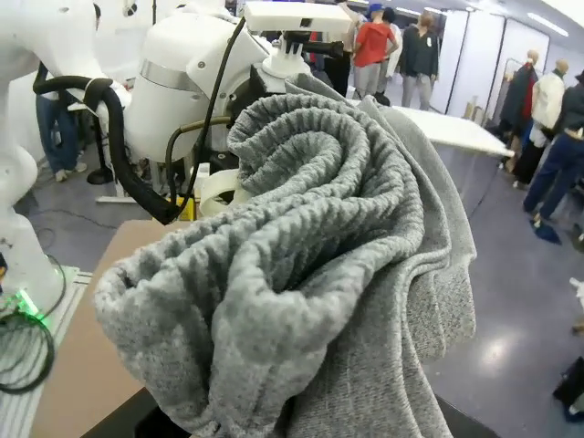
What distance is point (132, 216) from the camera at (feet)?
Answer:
7.5
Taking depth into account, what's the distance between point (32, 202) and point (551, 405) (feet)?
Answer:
13.3
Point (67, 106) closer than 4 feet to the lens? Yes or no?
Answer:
No
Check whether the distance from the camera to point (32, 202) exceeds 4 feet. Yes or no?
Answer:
Yes
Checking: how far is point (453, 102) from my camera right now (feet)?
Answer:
16.4
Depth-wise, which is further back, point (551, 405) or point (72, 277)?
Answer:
point (551, 405)
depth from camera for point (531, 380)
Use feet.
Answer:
4.3
